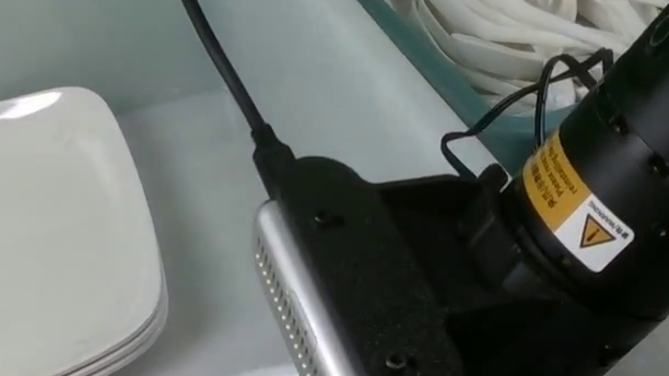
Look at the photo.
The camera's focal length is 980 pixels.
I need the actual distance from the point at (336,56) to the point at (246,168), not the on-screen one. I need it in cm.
Approx. 15.3 cm

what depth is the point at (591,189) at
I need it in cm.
Approx. 25.6 cm

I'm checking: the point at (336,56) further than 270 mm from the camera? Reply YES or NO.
YES

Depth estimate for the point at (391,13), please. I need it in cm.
Approx. 62.2 cm

